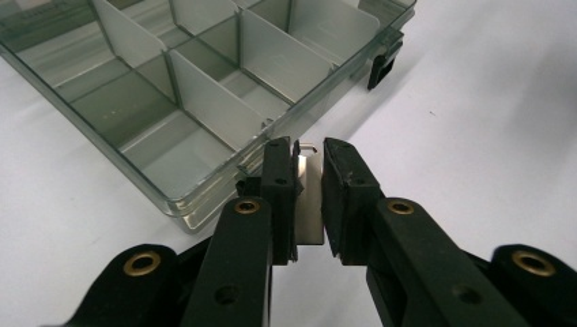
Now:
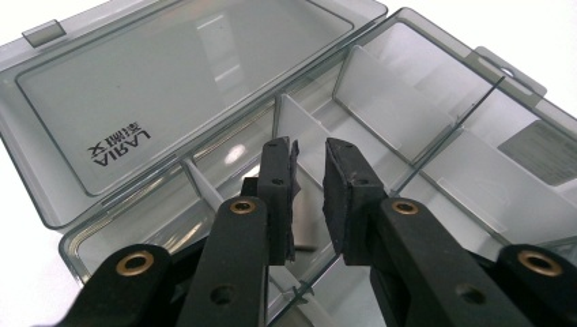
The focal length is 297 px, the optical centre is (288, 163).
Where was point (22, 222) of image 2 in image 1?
out of view
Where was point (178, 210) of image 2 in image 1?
[96, 63]
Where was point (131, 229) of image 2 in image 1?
[56, 74]
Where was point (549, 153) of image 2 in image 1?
[377, 15]
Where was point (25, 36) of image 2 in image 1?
out of view
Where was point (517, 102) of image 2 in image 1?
out of view
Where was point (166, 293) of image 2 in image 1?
on the gripper
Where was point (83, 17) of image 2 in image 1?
out of view
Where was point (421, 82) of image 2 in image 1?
out of view
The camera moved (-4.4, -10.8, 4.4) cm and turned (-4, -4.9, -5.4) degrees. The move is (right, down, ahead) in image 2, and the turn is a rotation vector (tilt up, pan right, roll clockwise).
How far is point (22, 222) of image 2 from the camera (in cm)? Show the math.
Same point in image 1: out of view, so can't triangulate
Depth ≈ 13.4 cm
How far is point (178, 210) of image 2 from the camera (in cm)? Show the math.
Same point in image 1: (96, 63)
Lens distortion: small
With the camera's turn undone = (96, 63) rotated by (4, 4.9, 5.4) degrees = (136, 29)
Parallax in y = 29 - 210 = -181 px
Pixels from centre = 29 - 163 = -134 px
Depth = (focal length * move down - pixels from centre * move ahead) / parallax = (297 * (-10.8) - (-134) * 4.4) / (-181) = (-3207.6 - (-589.6)) / (-181) = -2618 / (-181) = 14.5 cm
